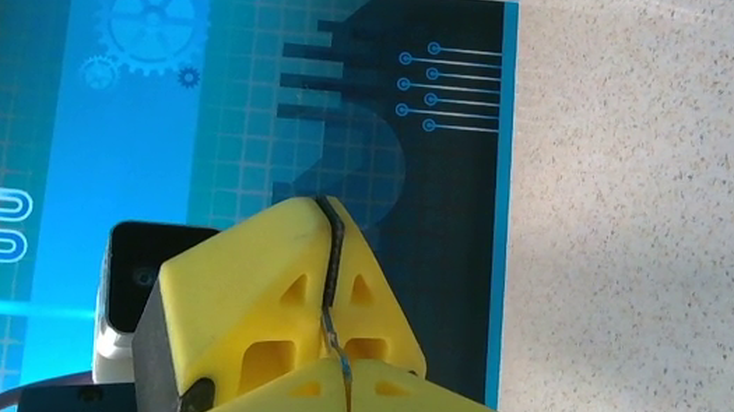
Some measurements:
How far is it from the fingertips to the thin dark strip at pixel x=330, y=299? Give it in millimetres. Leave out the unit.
16
